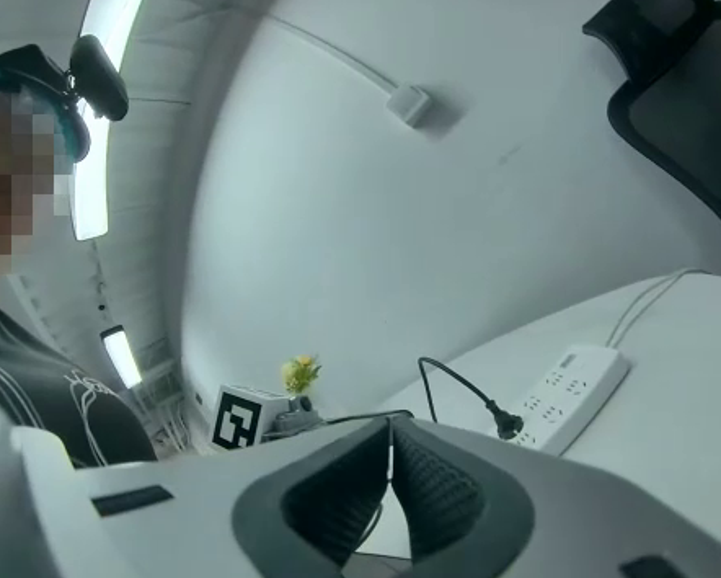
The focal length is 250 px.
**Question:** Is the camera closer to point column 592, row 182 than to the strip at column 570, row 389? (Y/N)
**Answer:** N

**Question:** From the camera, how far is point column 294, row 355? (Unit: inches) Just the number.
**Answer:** 45.9

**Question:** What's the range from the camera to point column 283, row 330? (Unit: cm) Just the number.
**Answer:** 114.9

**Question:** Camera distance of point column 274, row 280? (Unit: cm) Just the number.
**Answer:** 106.0

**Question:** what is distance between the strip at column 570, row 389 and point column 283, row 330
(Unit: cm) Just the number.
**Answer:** 112.1

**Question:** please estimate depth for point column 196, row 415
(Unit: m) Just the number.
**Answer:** 3.373

